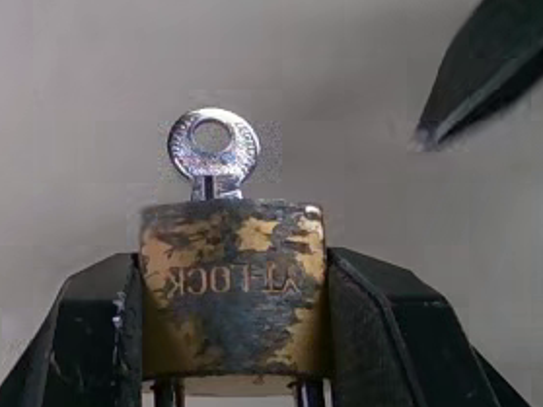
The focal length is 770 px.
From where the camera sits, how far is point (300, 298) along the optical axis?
0.309 feet

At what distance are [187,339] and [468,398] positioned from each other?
1.36 inches

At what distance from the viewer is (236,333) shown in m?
0.091

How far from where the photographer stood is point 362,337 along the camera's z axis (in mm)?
81

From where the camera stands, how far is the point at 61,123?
0.188 meters

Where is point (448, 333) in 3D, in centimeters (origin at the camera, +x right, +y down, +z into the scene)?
(1.6, 1.2, 7.4)

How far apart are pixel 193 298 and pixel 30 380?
29 mm

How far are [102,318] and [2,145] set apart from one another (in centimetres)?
12.1

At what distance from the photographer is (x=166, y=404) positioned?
0.294 feet

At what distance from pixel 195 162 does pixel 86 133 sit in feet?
0.294

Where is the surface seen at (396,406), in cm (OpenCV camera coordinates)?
(1.1, 1.8, 7.0)

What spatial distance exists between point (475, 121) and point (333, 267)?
2.90 inches

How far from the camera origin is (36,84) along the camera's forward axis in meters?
0.196

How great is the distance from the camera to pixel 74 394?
65 millimetres

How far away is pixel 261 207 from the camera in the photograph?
0.323 feet

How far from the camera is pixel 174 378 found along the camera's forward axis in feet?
0.295

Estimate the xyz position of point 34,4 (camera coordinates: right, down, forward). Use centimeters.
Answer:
(-6.9, -5.8, 21.8)
